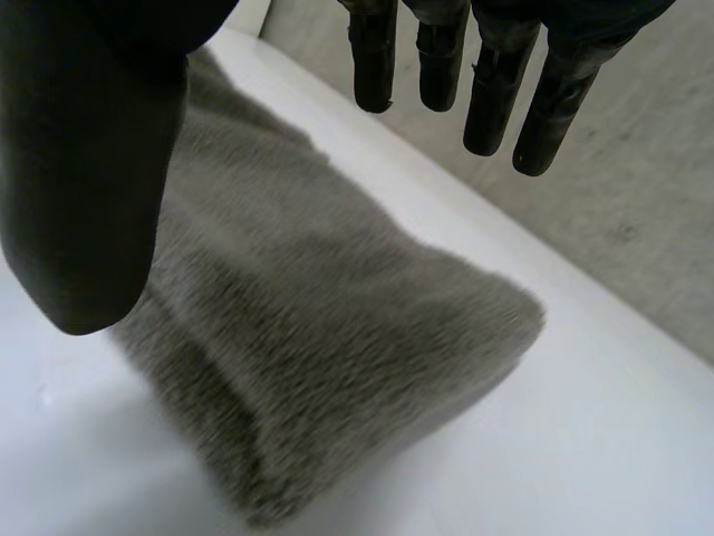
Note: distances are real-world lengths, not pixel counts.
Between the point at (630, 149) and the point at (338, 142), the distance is 370mm.
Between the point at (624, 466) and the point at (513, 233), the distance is 383mm.
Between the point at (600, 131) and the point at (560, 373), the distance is 402mm.
